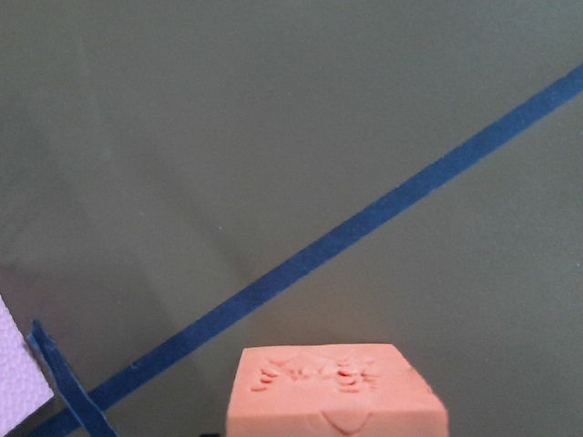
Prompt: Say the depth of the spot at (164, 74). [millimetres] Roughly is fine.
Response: About 169 millimeters.

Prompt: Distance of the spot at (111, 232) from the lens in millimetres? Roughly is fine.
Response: About 170 millimeters.

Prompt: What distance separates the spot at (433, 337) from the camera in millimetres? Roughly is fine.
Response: About 176 millimeters.

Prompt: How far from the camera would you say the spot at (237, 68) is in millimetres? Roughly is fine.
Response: About 170 millimeters.

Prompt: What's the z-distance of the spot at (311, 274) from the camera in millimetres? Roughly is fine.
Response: About 173 millimeters.

